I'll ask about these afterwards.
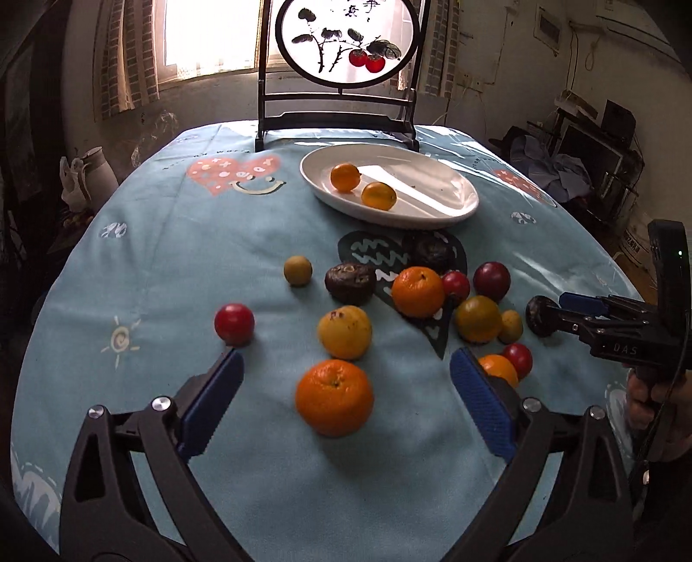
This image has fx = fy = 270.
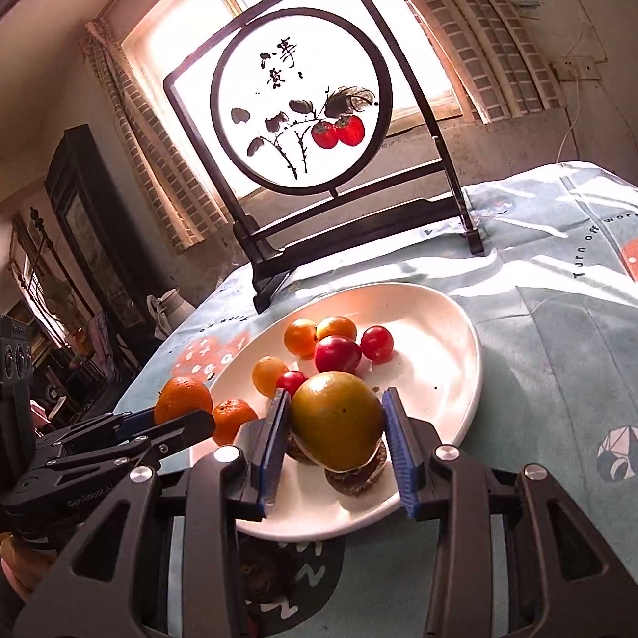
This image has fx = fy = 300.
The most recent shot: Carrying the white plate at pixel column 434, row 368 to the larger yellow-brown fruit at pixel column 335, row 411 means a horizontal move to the left in the frame.
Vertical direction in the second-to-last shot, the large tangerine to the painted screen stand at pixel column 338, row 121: up.
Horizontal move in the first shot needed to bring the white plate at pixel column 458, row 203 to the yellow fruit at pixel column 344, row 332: left.
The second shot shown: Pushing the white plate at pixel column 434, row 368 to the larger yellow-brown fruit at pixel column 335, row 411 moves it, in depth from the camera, closer
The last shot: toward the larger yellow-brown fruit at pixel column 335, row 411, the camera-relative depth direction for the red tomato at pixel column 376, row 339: closer
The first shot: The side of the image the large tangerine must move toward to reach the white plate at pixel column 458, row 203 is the right.
